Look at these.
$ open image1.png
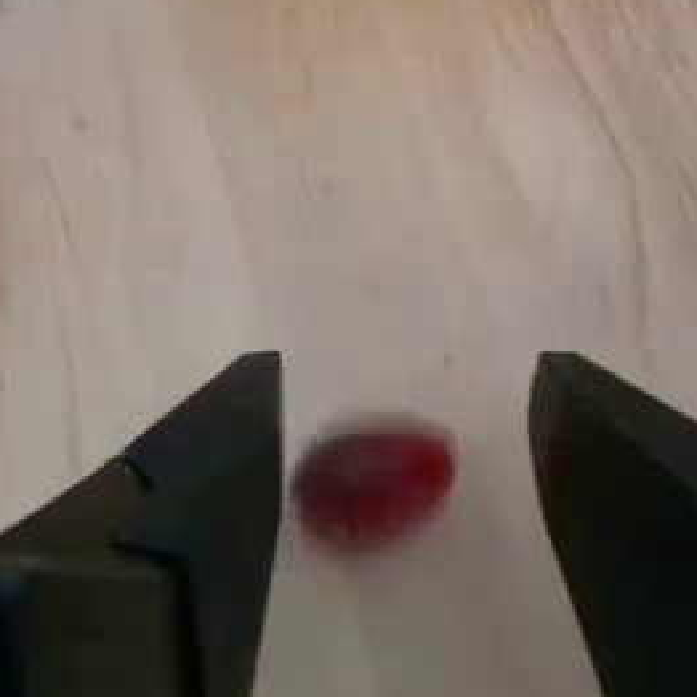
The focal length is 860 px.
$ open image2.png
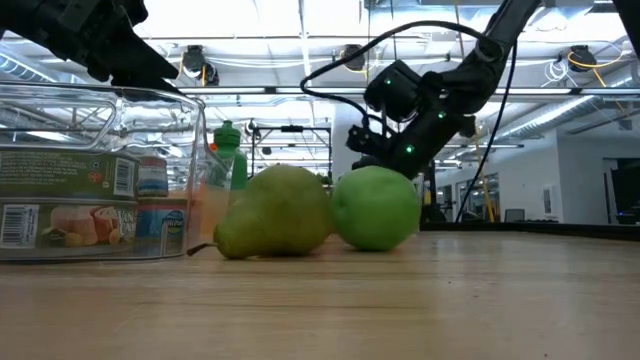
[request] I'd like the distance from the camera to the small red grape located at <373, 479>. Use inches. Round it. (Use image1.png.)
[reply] About 5 in
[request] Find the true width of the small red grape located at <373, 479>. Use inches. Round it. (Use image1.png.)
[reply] About 1 in
